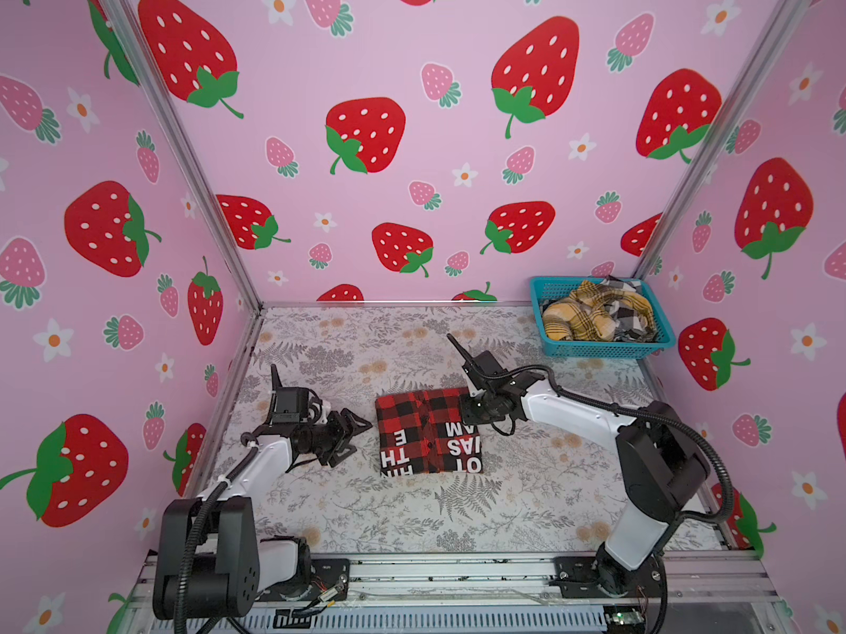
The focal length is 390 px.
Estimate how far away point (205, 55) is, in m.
0.754
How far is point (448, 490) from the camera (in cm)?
86.9
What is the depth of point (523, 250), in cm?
112.9
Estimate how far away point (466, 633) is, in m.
0.706
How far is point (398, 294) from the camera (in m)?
1.242
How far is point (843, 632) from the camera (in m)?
0.627
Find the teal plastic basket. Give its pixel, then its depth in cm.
(544, 288), 118.0 cm
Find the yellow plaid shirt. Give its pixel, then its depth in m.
(591, 313), 1.076 m
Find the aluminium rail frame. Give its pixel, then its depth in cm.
(509, 593), 74.2 cm
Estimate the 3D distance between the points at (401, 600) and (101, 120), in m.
1.017
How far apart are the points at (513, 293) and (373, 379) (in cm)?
53.0
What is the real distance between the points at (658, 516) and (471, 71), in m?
0.850
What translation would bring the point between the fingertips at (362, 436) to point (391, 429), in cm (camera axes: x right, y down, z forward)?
6.1, -0.5, 4.8
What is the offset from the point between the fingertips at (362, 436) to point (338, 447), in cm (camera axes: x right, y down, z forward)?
-3.6, -0.1, -9.0
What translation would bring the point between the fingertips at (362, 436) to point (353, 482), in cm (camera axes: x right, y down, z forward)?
-2.1, 10.5, 0.5
